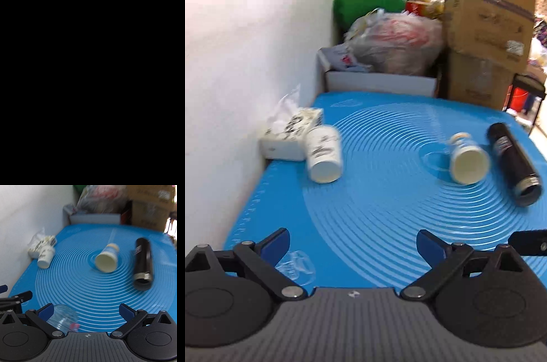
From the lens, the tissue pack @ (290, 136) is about 347 millimeters away.
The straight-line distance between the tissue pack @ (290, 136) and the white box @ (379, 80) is 404 millimeters.
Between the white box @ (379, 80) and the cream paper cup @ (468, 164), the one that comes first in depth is the cream paper cup.
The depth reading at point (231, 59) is 228 millimeters.
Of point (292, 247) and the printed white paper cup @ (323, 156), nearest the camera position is point (292, 247).
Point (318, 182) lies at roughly 333 millimeters from the camera.
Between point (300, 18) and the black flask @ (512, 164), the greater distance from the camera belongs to point (300, 18).
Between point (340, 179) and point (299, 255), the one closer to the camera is point (299, 255).
